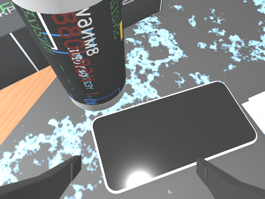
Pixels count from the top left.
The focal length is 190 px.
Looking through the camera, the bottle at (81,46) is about 11.9 centimeters away.
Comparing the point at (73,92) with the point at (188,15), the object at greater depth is the point at (188,15).
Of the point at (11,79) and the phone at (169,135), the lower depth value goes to the phone at (169,135).
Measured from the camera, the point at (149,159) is 17.3 centimeters away.
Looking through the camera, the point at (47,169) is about 17.7 centimeters away.
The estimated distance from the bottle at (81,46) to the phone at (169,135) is 11.3 centimeters.
